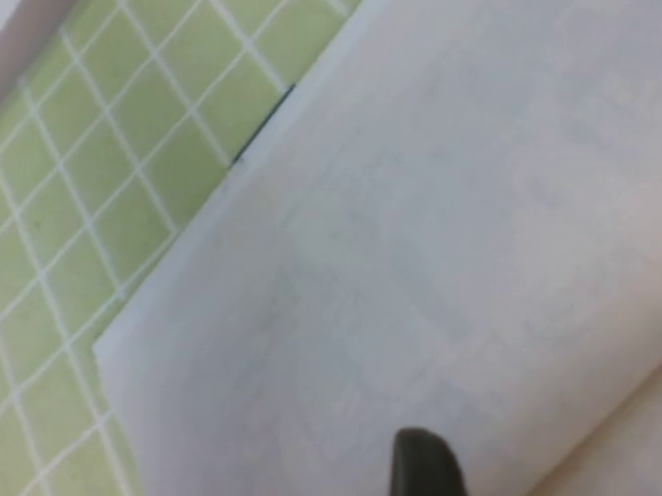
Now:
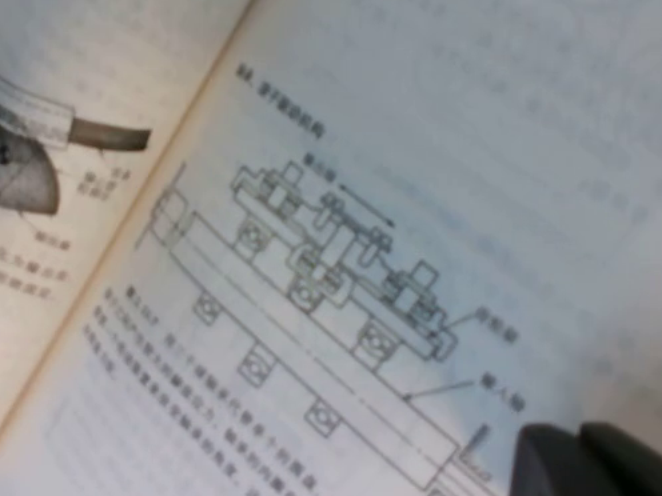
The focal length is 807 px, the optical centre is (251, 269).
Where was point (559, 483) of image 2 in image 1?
on the gripper
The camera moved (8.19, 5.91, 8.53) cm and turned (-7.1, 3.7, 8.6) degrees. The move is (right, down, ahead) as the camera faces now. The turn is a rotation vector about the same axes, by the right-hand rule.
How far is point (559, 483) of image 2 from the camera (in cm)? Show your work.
In image 1: it moves with the camera, so can't triangulate
Depth by eye ≈ 9.7 cm
